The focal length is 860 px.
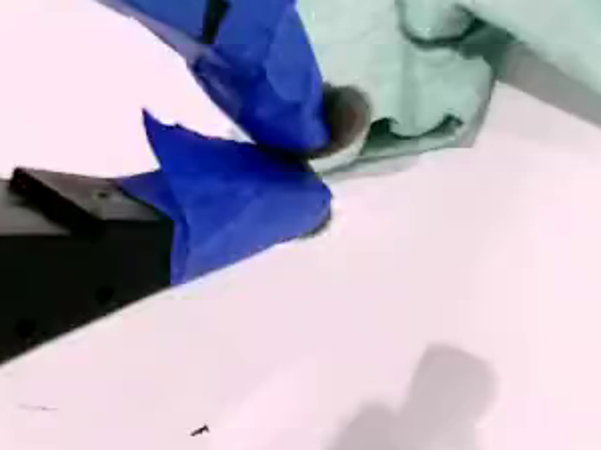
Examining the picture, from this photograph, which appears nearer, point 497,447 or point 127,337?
point 497,447

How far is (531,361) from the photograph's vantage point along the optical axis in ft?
0.53

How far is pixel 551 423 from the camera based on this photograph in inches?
5.98

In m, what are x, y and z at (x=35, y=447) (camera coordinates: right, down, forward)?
(-0.065, 0.061, 0.227)

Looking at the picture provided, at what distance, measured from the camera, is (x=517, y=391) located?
0.16 meters

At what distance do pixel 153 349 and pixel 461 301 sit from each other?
8.4cm

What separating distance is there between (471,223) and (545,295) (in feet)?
0.09

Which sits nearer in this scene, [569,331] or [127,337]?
[569,331]

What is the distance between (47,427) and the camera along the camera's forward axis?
22.8cm

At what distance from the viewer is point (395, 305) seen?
18.5cm

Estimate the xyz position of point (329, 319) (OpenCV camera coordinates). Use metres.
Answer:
(0.007, 0.023, 0.194)

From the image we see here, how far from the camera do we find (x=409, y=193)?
0.20 m

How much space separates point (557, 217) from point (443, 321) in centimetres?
3.3

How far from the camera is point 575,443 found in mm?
148

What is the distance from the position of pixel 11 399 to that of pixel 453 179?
0.14 metres

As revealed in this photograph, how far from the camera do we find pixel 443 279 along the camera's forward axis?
0.18 meters
